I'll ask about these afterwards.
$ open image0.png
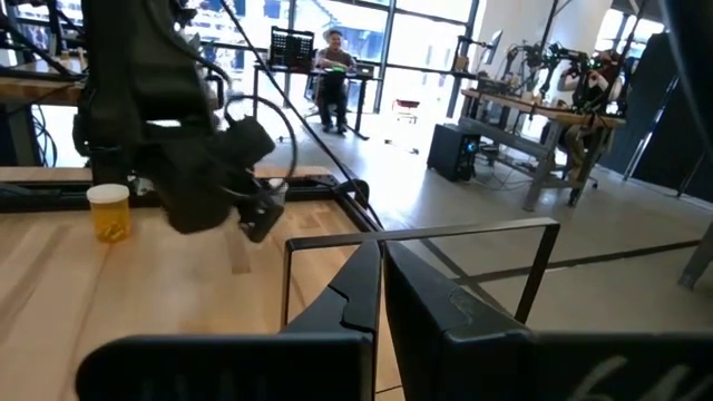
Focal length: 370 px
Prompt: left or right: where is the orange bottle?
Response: left

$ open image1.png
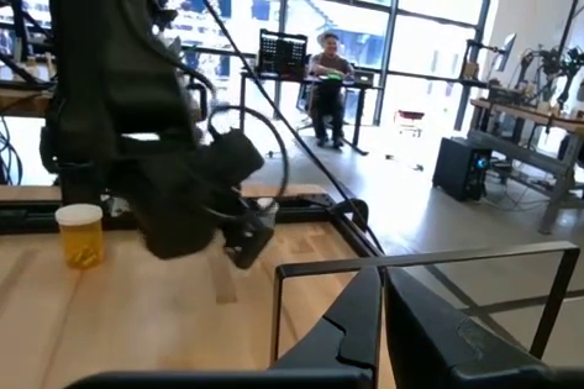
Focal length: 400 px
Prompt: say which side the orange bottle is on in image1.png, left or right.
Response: left

